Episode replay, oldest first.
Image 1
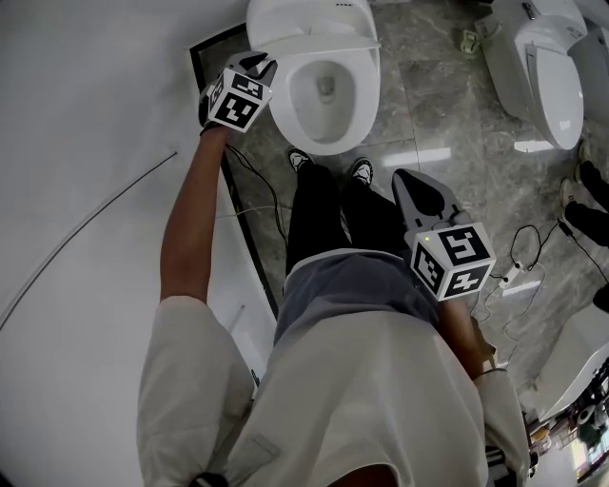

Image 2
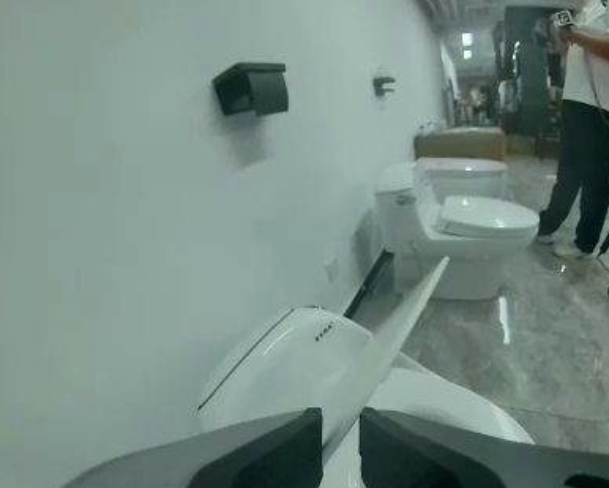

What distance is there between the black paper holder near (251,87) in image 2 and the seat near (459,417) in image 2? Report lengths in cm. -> 82.9 cm.
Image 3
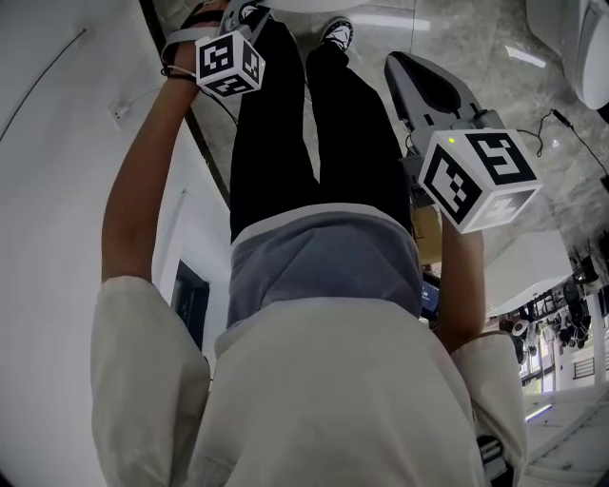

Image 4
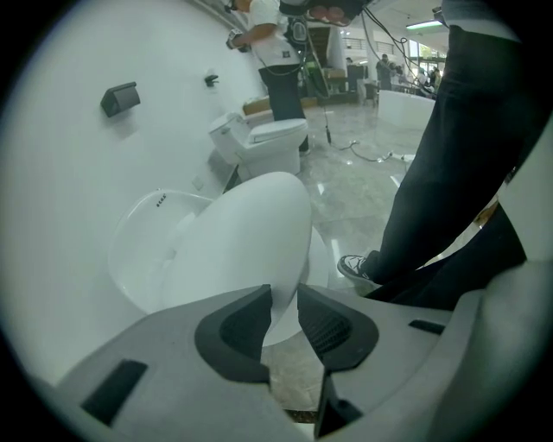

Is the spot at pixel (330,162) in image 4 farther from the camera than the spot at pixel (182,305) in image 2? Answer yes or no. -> Yes.
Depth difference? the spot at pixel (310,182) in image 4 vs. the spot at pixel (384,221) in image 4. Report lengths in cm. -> 37.2 cm.
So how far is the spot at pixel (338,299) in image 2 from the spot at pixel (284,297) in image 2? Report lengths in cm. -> 38.1 cm.
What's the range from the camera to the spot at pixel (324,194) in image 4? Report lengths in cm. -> 94.3 cm.
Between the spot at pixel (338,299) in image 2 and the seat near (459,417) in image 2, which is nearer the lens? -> The seat near (459,417) in image 2.
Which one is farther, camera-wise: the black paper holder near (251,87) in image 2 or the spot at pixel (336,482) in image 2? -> The black paper holder near (251,87) in image 2.
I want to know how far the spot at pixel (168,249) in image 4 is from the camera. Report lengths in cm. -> 34.1 cm.
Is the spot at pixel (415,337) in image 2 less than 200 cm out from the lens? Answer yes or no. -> Yes.
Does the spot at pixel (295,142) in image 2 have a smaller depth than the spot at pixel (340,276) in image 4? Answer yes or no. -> No.
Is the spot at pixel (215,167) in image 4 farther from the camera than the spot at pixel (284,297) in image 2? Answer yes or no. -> Yes.
